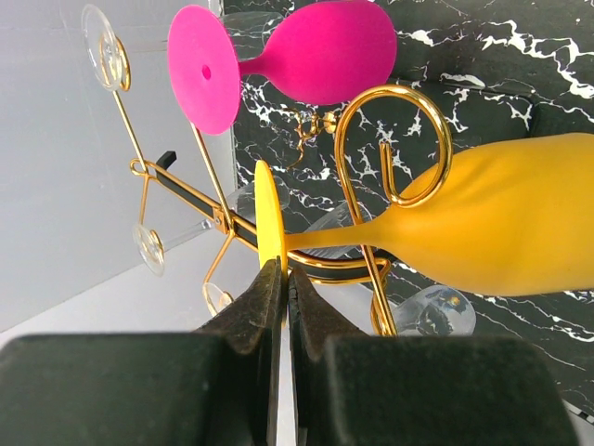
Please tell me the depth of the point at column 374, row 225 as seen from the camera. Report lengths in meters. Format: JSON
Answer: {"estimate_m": 0.168}
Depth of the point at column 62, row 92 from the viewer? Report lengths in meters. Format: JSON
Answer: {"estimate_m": 0.518}
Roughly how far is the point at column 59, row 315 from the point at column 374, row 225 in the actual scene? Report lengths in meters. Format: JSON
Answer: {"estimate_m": 0.629}
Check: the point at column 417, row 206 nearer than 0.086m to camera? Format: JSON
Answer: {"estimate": false}
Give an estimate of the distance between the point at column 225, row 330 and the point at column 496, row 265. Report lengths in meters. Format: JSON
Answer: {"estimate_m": 0.127}
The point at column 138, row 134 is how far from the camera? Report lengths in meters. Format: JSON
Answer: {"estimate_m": 0.617}
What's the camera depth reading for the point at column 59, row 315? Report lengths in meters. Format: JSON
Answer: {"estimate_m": 0.606}
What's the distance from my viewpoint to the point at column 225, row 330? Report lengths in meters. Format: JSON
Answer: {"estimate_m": 0.080}
